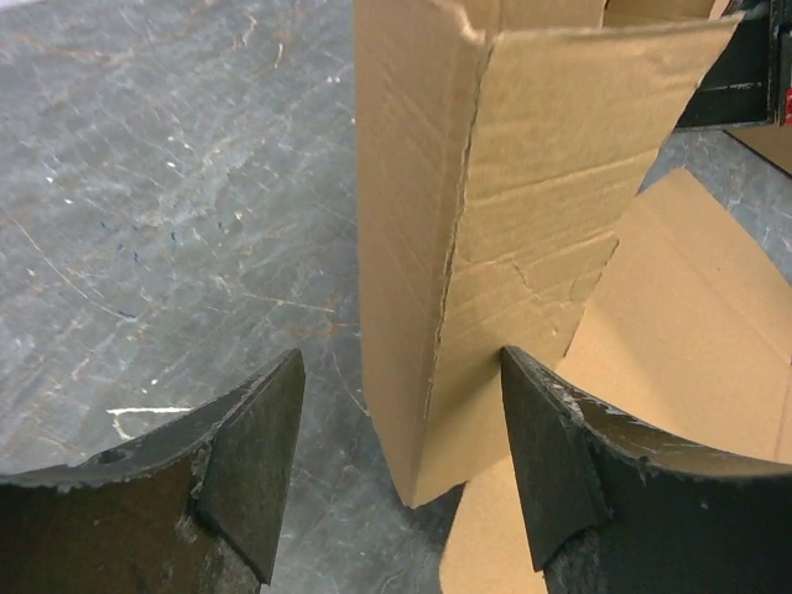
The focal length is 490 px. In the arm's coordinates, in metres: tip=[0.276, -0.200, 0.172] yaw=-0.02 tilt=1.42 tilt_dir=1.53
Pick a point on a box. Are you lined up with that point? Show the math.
Box: at (515, 120)
Spot straight below the gripper: (357, 466)
Error right in the picture: about 0.012 m
Error up in the picture: about 0.016 m
Picture right, in the arm's axes = (cos(yaw), sin(yaw)) = (cos(-0.02), sin(-0.02)) = (1.000, -0.020)
Picture up, in the arm's axes = (-sin(yaw), cos(yaw)) = (0.020, 1.000)
Move = error right * picture right + error up * picture up = 0.012 * (1.000, -0.020) + 0.016 * (0.020, 1.000) = (0.012, 0.016) m
Goal = tip + move = (0.276, -0.200) + (0.012, 0.016) = (0.288, -0.184) m
Distance to move = sqrt(0.012^2 + 0.016^2) = 0.02000 m
Lined up (within 0.02 m)? 0.02000 >= 0.02, so no
